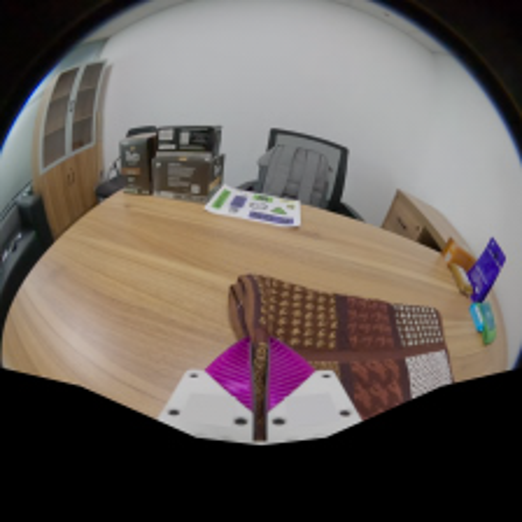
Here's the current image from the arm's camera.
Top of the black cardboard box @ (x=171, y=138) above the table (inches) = 6.1
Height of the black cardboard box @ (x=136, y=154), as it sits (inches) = 5.6
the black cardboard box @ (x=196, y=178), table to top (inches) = 3.9
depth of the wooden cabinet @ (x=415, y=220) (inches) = 32.4
